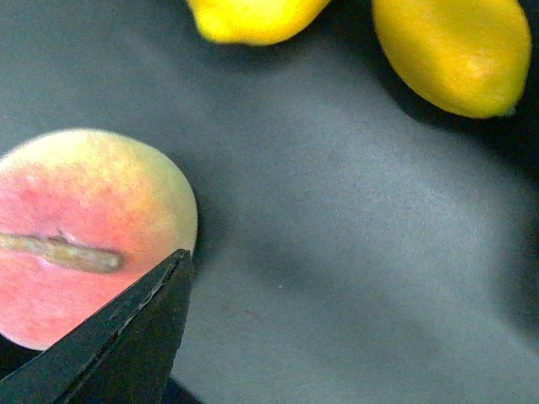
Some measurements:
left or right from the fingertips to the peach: left
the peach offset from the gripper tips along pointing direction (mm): 37
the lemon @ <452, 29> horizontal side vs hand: right
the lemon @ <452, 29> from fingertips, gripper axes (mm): 40 to the right; 36 up; 93 forward
